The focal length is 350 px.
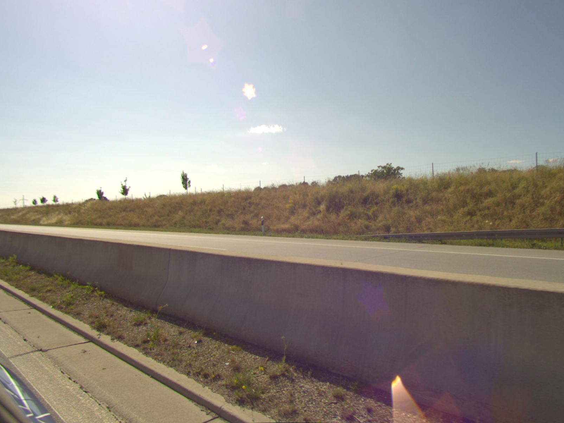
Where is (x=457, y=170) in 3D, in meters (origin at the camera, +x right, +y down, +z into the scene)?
(10.79, -2.44, 21.24)

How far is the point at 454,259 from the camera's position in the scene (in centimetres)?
917

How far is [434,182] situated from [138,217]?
33421 mm

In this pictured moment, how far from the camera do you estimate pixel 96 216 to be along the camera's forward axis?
166ft

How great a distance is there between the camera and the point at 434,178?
855 inches

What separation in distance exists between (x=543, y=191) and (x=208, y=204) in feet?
88.4

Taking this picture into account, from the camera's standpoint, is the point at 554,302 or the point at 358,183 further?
the point at 358,183

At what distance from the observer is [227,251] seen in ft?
39.4

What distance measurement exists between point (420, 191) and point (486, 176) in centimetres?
366

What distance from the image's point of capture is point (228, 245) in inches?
580

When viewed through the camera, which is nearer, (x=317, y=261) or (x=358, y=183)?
(x=317, y=261)

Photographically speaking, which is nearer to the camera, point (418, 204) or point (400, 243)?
point (400, 243)

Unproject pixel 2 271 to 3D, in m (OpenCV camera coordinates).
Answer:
(-7.38, 1.54, 9.52)

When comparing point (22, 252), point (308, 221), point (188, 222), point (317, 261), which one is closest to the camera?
point (317, 261)

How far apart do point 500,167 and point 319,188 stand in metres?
12.5

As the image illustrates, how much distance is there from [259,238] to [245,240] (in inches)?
44.0

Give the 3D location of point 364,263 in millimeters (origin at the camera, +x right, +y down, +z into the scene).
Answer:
(2065, 1259, 8762)

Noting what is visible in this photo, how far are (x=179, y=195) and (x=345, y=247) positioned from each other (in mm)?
32320

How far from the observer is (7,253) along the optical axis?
36.9ft

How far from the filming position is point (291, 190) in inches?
1183

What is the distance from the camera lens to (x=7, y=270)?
30.4ft

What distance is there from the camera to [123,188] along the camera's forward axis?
6498 centimetres

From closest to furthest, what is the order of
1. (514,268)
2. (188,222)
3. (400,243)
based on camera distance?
(514,268) < (400,243) < (188,222)
